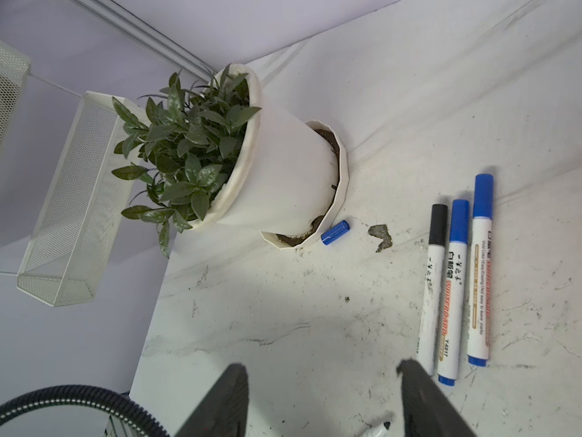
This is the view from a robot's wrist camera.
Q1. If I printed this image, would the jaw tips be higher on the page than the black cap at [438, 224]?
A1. no

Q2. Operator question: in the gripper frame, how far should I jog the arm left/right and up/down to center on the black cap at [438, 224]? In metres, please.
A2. 0.106 metres right, then 0.042 metres down

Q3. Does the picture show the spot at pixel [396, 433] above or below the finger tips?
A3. below

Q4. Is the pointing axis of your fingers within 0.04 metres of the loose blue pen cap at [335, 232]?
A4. no

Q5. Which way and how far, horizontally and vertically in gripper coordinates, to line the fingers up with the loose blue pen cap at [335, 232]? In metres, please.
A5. 0.020 metres right, then 0.087 metres down

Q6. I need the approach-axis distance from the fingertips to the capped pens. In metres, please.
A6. 0.121 metres

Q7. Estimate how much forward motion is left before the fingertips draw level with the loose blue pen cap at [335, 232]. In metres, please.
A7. 0.226 metres

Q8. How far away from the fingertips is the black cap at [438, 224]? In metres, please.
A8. 0.198 metres

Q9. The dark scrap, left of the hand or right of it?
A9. right

